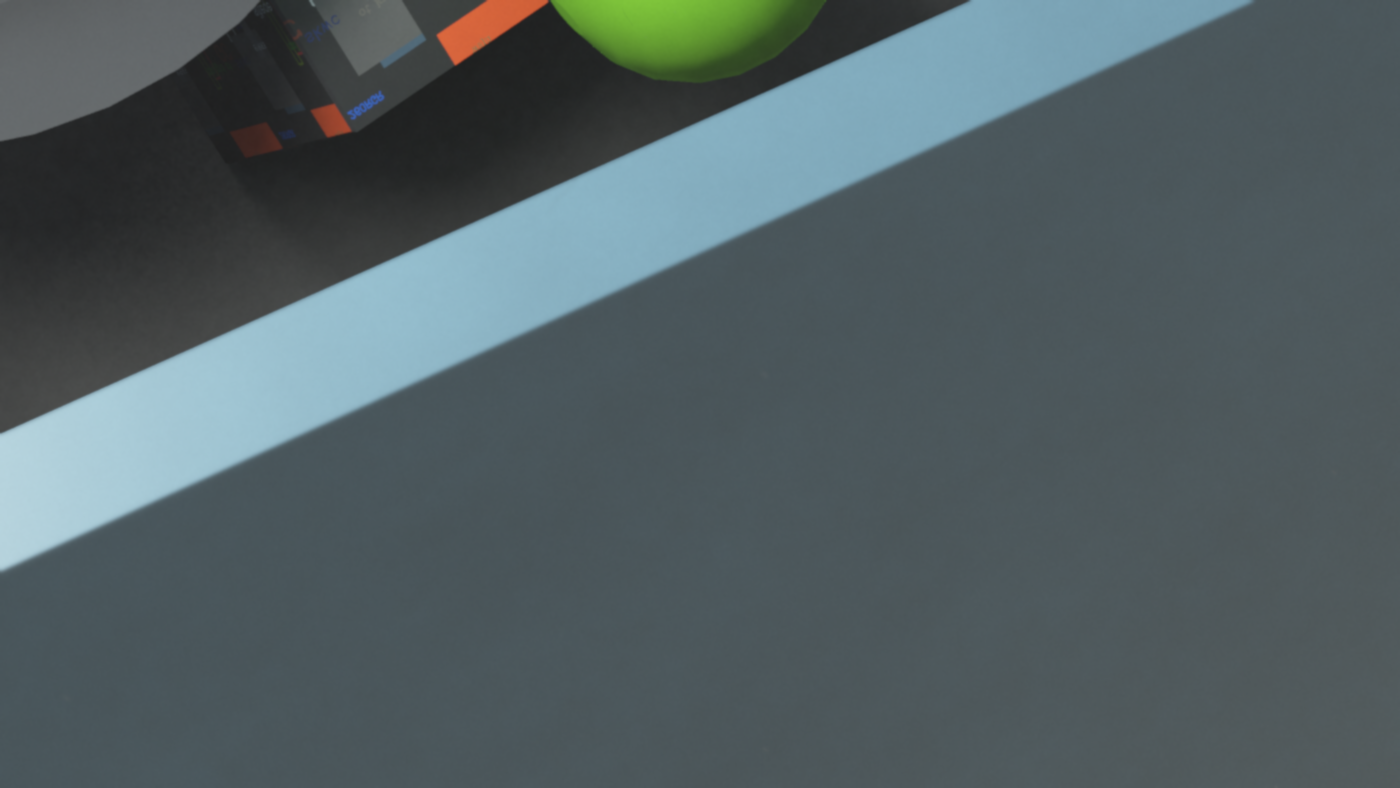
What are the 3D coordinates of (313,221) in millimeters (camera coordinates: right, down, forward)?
(-99, -44, 1210)

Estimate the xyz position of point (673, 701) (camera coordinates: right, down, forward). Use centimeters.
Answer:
(-0.4, 5.0, 76.4)

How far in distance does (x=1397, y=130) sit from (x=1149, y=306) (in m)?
0.047

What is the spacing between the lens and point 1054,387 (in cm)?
74.8

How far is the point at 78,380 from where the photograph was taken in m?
1.184

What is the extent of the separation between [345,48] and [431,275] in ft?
1.552

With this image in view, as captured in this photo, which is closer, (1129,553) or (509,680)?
(509,680)

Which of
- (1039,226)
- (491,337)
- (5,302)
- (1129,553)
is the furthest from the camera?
(5,302)

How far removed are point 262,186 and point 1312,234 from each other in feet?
1.671

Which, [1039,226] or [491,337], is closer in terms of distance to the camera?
[491,337]

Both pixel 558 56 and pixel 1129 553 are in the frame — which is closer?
pixel 1129 553

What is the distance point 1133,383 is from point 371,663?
0.137 metres

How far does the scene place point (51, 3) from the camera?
43.54 inches

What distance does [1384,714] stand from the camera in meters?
0.917

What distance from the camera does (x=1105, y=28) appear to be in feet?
2.252

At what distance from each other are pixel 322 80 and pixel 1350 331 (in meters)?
0.401

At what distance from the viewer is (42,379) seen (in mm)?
1184

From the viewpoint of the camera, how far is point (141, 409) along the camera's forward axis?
652 millimetres

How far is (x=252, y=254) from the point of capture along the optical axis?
47.42 inches

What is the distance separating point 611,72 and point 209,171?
10.8cm

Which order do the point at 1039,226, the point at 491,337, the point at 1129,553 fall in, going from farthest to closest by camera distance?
the point at 1129,553
the point at 1039,226
the point at 491,337

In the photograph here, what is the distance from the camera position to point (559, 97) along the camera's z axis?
123.1 centimetres

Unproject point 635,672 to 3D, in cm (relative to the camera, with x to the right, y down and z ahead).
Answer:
(-1.0, 4.4, 75.0)
